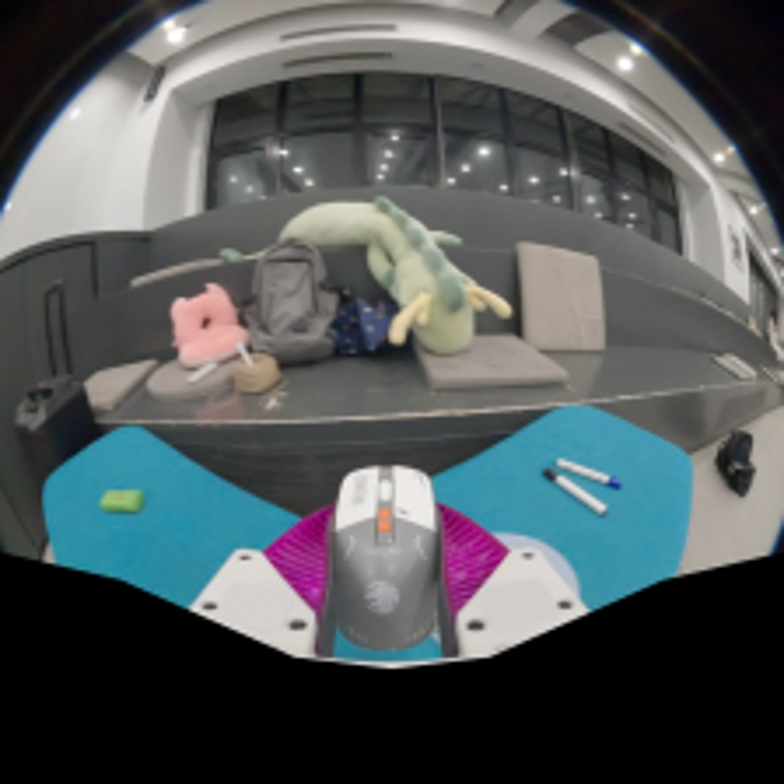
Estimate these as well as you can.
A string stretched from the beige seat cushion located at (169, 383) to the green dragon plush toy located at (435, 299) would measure 90.8 centimeters.
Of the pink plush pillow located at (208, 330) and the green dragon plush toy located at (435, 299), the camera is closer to the green dragon plush toy.
